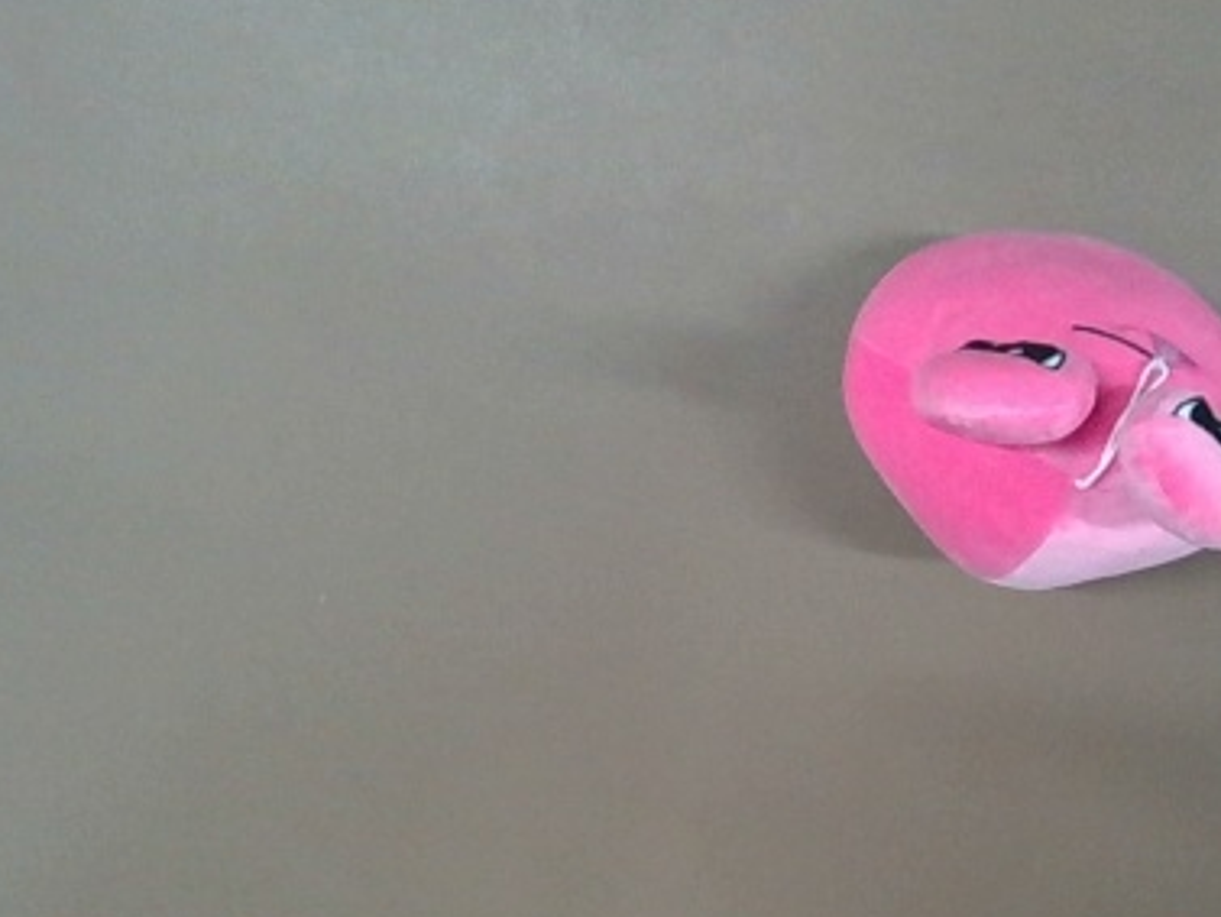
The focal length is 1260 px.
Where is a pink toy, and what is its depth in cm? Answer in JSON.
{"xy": [1050, 455], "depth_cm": 46.4}
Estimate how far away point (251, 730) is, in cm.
69.6
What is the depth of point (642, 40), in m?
0.589
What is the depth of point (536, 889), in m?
0.705
